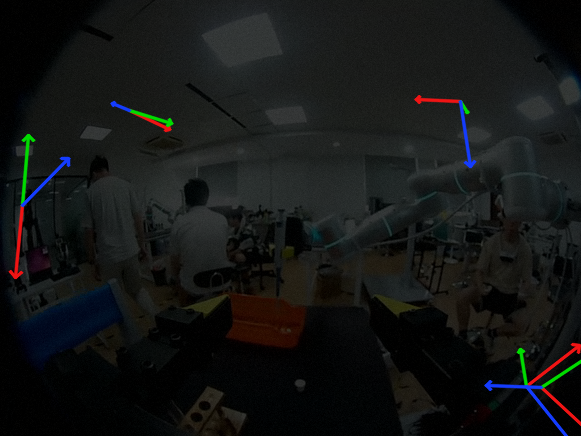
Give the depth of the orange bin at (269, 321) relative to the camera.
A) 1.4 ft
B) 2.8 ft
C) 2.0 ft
C)
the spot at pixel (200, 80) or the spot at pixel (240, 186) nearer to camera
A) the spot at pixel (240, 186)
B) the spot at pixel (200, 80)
B)
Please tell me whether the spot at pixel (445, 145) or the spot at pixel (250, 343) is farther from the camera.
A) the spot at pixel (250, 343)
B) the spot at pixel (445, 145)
B)
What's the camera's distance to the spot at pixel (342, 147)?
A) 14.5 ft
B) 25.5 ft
A)
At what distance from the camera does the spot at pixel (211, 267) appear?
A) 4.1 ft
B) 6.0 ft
A)
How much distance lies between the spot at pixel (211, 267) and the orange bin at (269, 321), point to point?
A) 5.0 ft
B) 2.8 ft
B)
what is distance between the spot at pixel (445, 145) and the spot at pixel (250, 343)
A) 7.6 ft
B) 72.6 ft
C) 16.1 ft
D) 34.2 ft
C)
